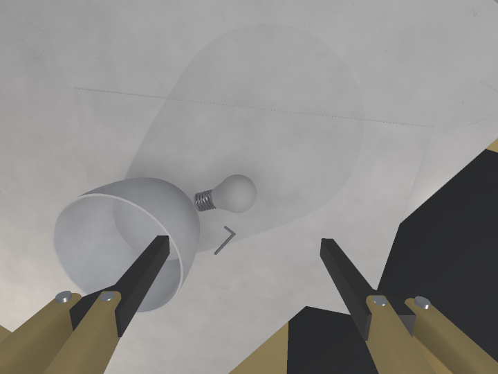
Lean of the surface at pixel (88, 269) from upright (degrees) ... 3
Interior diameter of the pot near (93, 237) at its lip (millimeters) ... 162
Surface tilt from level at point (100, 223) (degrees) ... 77
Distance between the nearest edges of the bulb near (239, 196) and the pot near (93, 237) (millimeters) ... 12
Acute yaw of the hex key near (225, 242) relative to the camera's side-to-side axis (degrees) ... 52
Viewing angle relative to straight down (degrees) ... 23
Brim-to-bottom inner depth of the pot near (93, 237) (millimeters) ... 91
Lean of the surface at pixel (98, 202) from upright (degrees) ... 11
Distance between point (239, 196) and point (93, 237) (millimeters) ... 231
